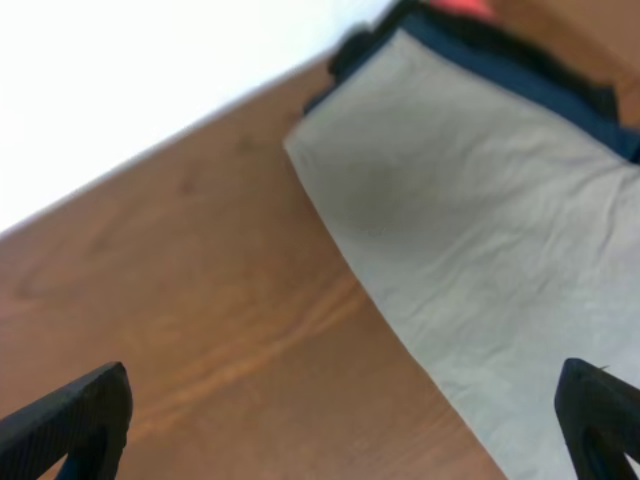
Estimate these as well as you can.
Prompt: Relative to the camera, is the surface at (594, 444) farther off than the surface at (364, 354)? Yes or no?
Response: no

